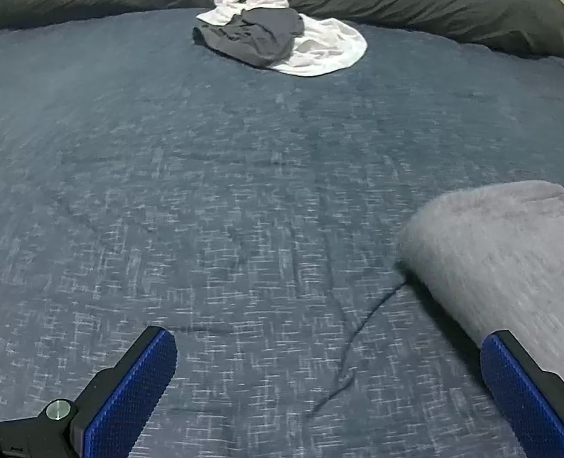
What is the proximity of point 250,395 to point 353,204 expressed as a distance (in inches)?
9.04

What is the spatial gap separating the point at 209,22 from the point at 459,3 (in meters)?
0.643

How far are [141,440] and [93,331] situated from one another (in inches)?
3.88

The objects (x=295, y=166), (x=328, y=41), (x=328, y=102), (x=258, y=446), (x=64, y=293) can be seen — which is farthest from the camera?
(x=328, y=41)

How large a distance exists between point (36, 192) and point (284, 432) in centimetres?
36.3

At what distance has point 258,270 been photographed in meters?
0.332

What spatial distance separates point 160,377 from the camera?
4.13 inches

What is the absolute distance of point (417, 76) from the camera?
65.8 centimetres

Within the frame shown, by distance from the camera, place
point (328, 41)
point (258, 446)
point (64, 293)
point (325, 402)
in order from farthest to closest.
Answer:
point (328, 41)
point (64, 293)
point (325, 402)
point (258, 446)

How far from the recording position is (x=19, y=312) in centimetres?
27.0

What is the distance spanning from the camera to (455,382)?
0.269 metres

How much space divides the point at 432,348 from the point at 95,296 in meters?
0.298

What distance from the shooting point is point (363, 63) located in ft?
2.214

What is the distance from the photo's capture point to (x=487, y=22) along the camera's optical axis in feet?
2.574

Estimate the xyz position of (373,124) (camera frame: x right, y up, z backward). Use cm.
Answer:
(13.1, 15.4, -51.9)

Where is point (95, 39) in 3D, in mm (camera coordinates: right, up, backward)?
(-418, 400, -657)

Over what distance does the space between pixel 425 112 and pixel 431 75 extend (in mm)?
165

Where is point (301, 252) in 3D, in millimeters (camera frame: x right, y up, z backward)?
(18, -22, -349)

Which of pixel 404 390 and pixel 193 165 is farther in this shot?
pixel 193 165

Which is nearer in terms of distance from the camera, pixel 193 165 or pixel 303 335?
pixel 303 335

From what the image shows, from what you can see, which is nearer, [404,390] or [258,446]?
[258,446]

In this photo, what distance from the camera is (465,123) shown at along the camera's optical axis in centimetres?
55.6

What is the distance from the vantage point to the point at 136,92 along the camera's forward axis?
517mm
